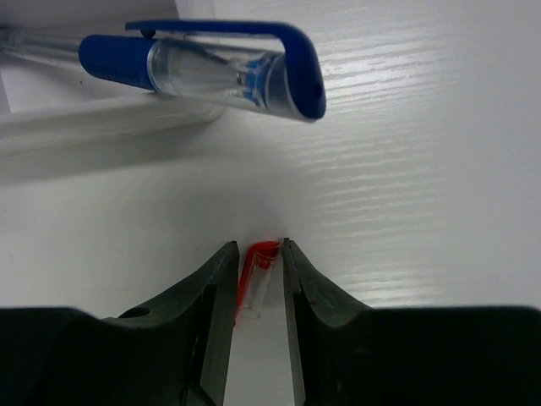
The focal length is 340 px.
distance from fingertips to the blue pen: 4 inches.
